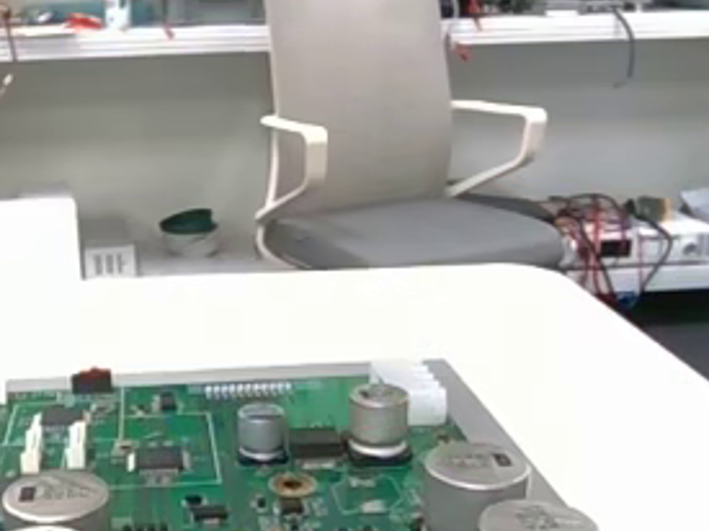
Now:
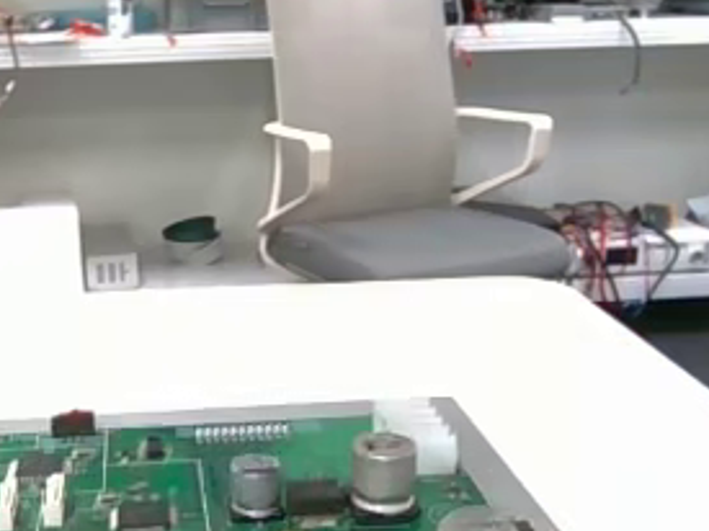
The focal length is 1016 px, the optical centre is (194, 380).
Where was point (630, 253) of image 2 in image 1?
[624, 246]
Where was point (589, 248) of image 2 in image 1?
[583, 241]
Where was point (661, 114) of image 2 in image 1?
[655, 108]
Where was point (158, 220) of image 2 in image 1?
[155, 213]
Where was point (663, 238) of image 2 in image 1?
[657, 230]
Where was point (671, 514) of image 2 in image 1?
[654, 486]
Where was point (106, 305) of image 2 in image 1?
[108, 291]
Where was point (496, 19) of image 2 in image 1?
[491, 12]
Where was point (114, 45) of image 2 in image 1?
[112, 37]
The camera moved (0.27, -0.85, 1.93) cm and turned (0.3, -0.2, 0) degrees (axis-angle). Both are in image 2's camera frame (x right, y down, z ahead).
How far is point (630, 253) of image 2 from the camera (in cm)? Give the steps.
Same point in image 1: (624, 246)
Lens distortion: small
With the camera's turn undone = (624, 246) rotated by (-0.3, 0.2, 0) degrees = (628, 251)
Parallax in x = 628 - 630 = -2 px, too small to triangulate
Depth by eye ≈ 267.9 cm
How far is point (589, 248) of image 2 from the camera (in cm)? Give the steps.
Same point in image 1: (583, 241)
Lens distortion: small
With the camera's turn undone = (583, 241) rotated by (-0.3, 0.2, 0) degrees = (587, 246)
Parallax in x = 587 - 589 = -2 px, too small to triangulate
Depth by eye ≈ 266.6 cm
